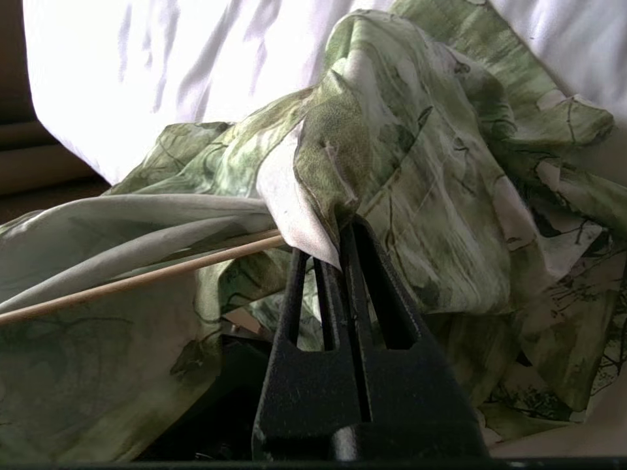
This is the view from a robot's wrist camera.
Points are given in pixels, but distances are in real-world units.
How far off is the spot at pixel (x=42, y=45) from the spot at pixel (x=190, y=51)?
282 millimeters.
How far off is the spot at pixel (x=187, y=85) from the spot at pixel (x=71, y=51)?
210 millimeters.
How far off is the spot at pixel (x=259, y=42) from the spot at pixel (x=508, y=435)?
394 millimeters.
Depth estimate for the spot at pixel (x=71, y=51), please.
527 millimeters.
